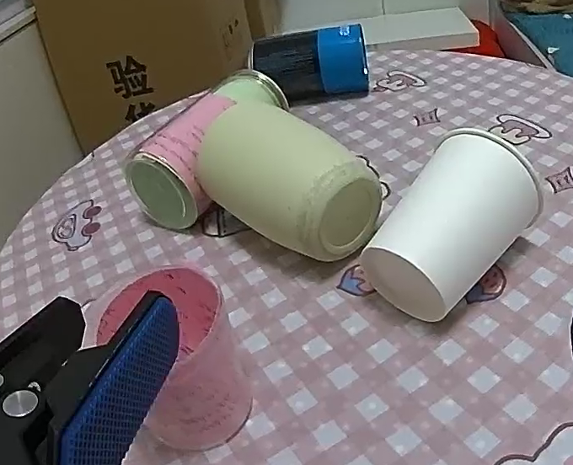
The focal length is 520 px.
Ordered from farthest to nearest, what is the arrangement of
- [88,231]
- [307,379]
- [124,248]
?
[88,231] > [124,248] > [307,379]

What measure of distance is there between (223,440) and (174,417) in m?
0.04

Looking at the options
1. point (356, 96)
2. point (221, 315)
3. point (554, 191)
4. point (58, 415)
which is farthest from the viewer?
point (356, 96)

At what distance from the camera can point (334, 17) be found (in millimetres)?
1691

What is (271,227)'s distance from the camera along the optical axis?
0.30m

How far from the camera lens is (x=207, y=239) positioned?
36.5 cm

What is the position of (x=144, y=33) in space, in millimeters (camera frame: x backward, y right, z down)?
(-1072, -329, -428)

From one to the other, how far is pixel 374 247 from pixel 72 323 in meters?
0.15

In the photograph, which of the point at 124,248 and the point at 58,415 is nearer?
the point at 58,415

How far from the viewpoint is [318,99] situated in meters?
0.50

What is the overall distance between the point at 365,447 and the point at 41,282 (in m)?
0.27

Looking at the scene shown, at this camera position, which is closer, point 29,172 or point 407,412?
point 407,412

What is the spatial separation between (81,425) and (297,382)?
0.19 metres

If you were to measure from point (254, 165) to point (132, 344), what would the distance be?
8.41 inches

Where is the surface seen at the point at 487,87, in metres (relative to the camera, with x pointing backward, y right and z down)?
(-0.453, 0.189, -0.136)

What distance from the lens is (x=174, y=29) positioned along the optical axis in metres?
1.06

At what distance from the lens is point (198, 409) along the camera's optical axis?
213 mm

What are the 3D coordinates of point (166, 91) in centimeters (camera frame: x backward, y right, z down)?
(-116.4, -28.7, -31.9)

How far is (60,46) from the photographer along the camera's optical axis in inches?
43.87

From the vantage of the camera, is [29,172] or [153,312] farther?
[29,172]

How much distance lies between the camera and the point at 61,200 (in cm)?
45.5

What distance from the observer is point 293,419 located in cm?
23.8

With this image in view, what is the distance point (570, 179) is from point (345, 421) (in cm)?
22.8
